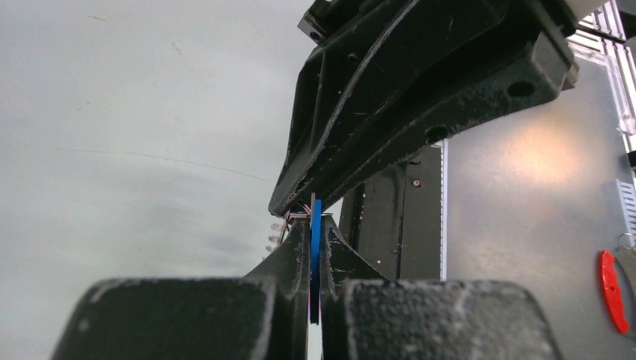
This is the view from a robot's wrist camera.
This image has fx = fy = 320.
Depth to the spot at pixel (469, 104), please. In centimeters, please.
11.5

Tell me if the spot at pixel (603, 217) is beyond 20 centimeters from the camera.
yes

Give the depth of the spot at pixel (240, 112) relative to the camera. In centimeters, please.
45.3

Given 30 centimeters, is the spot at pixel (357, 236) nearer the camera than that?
no

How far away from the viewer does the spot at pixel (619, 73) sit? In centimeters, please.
68.5

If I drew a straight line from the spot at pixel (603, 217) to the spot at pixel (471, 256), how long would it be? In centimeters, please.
27.5

